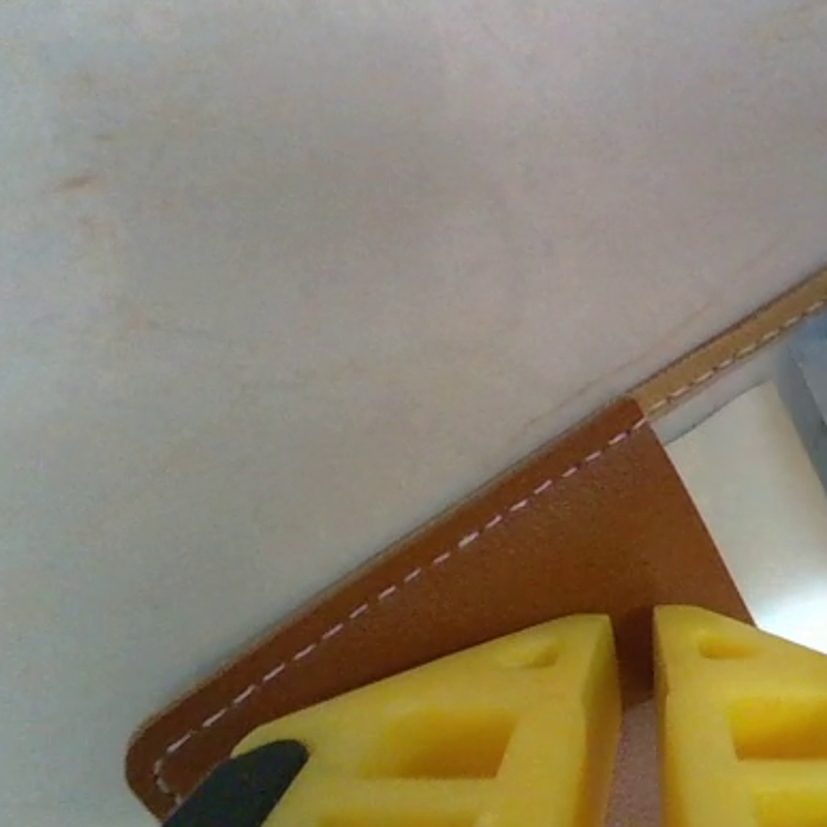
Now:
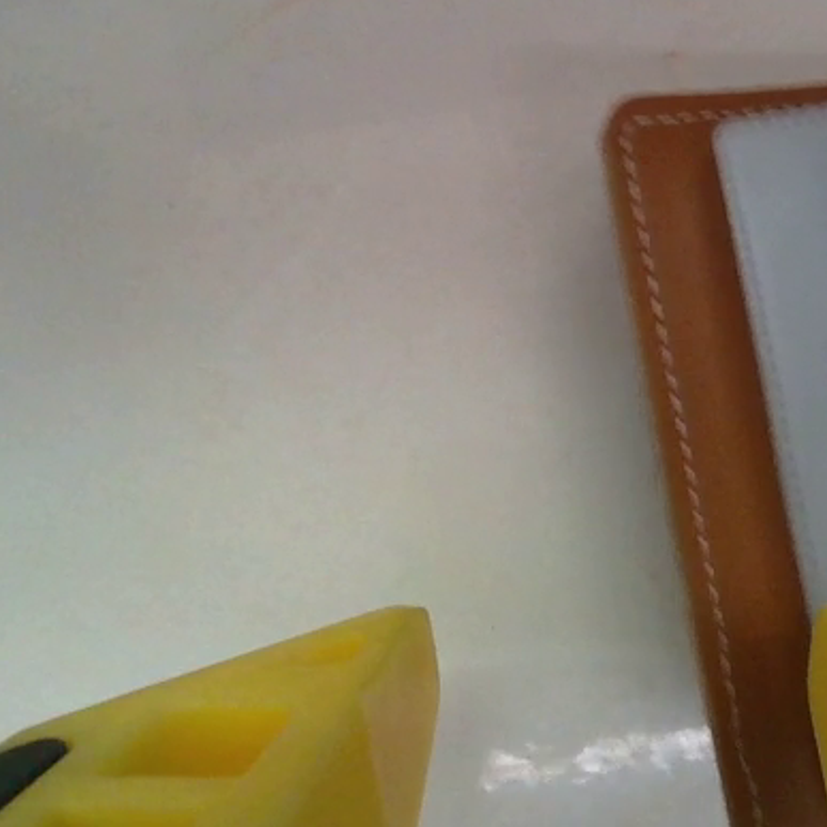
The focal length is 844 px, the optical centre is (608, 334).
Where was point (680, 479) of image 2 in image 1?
moved
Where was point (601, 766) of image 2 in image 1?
out of view
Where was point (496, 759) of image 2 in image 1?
out of view
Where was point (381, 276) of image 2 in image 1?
out of view
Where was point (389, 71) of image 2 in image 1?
out of view
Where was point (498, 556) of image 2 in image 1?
out of view
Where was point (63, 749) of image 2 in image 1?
on the gripper
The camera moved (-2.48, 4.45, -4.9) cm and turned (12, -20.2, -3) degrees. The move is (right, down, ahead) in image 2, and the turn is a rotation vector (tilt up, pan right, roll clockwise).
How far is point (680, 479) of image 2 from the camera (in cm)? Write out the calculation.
Match in image 1: it moved, so can't triangulate
Estimated depth: about 10.2 cm
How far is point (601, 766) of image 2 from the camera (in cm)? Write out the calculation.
Match in image 1: out of view, so can't triangulate
Estimated depth: about 13.0 cm
